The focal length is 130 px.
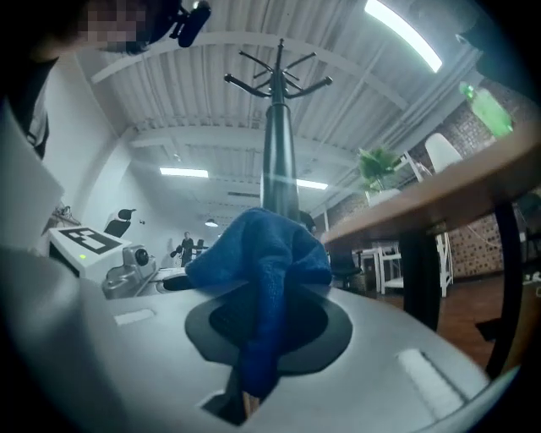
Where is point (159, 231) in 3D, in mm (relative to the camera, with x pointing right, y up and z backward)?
(-3636, -535, -3254)

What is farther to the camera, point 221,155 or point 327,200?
point 327,200

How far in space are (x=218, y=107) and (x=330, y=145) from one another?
92.75 inches

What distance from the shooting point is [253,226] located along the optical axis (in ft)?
0.339

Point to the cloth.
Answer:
[262,262]

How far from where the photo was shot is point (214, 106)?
5.572 ft

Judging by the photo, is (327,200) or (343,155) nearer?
(343,155)

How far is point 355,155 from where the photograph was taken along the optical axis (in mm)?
2571

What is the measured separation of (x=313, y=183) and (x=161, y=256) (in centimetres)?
503.9

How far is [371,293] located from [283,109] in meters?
2.658

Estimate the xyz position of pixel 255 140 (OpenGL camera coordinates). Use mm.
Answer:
(-326, 1354, -2143)

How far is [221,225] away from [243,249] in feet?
21.311

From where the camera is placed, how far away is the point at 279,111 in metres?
0.212

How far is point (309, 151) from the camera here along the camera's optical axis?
2315 mm

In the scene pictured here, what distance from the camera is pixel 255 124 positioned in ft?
6.920

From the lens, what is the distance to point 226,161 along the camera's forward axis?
3.041m

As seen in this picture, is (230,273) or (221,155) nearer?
(230,273)

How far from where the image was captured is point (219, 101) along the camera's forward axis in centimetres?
160.8
